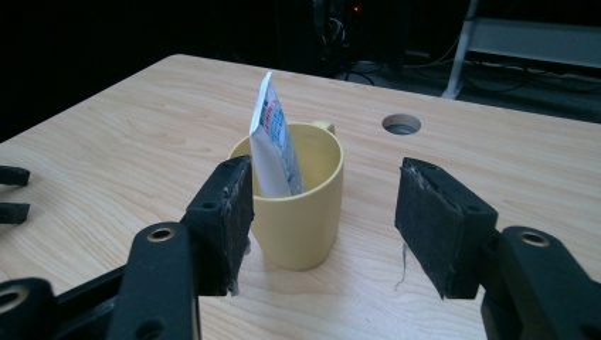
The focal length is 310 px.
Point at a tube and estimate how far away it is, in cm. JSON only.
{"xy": [274, 146], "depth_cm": 17.4}
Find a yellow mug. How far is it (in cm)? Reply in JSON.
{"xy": [298, 206], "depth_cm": 19.8}
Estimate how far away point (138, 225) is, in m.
0.326
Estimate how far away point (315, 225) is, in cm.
22.2
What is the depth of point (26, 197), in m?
0.382
